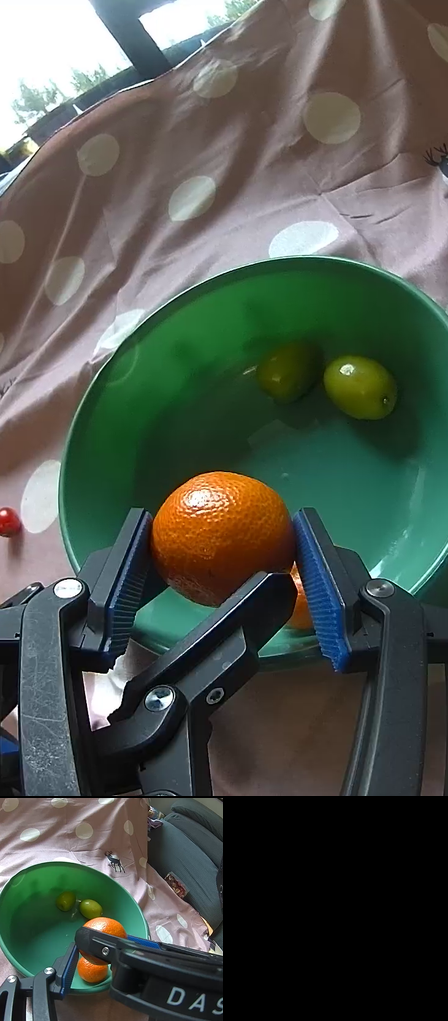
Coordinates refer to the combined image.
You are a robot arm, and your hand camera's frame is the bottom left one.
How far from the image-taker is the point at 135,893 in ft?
1.36

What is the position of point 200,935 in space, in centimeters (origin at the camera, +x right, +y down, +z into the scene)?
(38.7, 10.9, 46.7)

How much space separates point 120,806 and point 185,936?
568mm

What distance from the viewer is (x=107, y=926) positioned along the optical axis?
119 millimetres

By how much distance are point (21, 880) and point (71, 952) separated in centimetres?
13.9

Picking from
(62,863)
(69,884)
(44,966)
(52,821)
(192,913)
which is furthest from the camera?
(192,913)

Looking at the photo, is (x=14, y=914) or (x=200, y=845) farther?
(x=200, y=845)

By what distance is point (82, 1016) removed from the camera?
0.419 feet

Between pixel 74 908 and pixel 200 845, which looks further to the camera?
pixel 200 845

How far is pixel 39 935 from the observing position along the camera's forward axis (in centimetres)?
18.0

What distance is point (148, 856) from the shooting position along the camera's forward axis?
2.016 feet

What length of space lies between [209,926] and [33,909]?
0.65 metres

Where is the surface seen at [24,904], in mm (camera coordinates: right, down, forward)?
(-141, -9, 181)

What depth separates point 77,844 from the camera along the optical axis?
41.0 centimetres

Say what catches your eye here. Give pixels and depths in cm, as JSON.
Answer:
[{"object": "pink polka-dot cloth", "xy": [29, 826], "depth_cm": 31.5}, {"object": "bowl", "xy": [3, 899], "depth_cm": 11.9}, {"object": "grey sofa", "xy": [189, 843], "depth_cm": 59.7}]

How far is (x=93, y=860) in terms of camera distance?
1.383 ft

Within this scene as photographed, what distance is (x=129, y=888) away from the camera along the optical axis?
0.42 meters

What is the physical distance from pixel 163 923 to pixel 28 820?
57.6 cm
